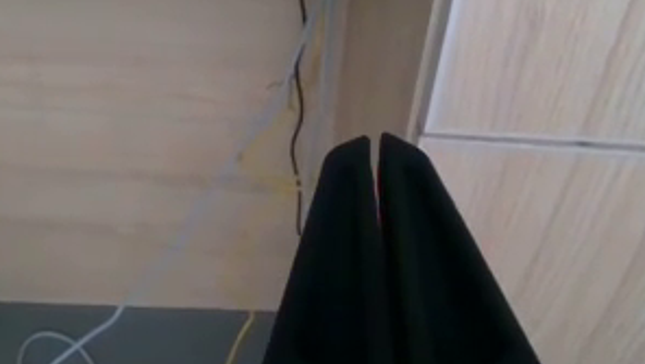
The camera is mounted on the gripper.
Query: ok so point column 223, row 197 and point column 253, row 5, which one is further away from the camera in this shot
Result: It's point column 223, row 197.
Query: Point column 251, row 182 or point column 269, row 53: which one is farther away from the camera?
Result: Point column 251, row 182 lies farther out.
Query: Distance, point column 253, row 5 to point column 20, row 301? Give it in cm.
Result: About 67 centimeters apart.
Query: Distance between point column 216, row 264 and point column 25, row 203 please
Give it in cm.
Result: About 30 centimeters apart.
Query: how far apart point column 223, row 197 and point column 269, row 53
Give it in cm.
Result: Close to 26 centimeters.
